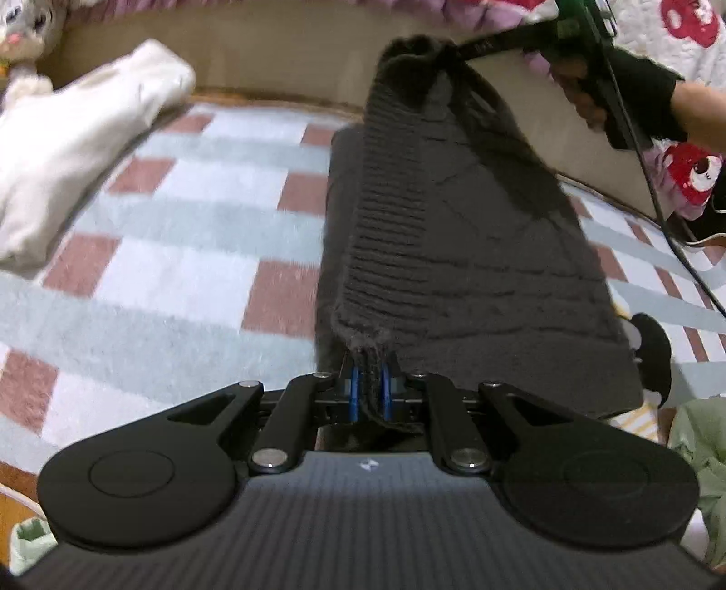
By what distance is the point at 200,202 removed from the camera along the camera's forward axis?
0.954 ft

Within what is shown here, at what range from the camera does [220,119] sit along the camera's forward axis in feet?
1.325

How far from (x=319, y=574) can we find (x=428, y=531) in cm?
1.9

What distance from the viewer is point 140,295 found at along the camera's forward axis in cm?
21.6

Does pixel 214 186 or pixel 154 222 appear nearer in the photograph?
pixel 154 222

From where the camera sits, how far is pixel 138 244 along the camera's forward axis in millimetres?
243

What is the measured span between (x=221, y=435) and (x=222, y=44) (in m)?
0.580

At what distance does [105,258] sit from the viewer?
226 millimetres

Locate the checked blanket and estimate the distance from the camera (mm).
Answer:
[159,254], 242 mm

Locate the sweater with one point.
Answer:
[454, 254]

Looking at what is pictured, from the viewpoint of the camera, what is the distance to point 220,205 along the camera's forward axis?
293mm

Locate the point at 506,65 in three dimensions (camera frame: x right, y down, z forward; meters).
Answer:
(0.217, -0.341, 0.413)

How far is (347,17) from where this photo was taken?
1.250 ft

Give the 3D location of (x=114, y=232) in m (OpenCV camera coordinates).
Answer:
(-0.227, -0.048, 0.244)

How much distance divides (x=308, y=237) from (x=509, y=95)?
0.419 metres

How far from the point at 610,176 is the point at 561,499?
2.339ft

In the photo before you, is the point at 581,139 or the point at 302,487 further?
the point at 581,139

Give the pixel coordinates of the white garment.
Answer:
[82,150]

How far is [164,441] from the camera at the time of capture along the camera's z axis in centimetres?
5.9

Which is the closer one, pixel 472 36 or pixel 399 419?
pixel 399 419
